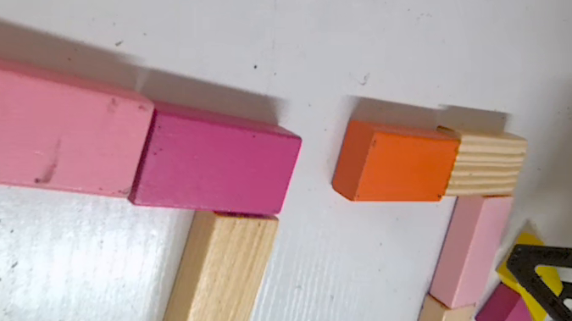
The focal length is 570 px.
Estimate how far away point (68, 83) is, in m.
0.15
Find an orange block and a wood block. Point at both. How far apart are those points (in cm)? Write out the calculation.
Orange block: at (394, 163), depth ≈ 23.7 cm
Wood block: at (213, 290), depth ≈ 20.1 cm
Gap in the image plane ≈ 8.3 cm
Depth gap = 23.7 - 20.1 = 3.6 cm
Total distance = sqrt(gap in the image plane^2 + depth gap^2) = sqrt(8.3^2 + 3.6^2) = 9.0 cm
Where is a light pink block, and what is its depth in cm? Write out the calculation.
Location: (473, 240)
Edges: (452, 308), (486, 196)
Apparent span = sqrt((486 - 452)^2 + (308 - 196)^2) = 117 px
Real span ≈ 5.9 cm
Distance = focal length * real span / apparent span = 570 * 5.9 / 117 = 28.7 cm
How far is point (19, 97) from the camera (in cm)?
14.3
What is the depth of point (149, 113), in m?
0.17
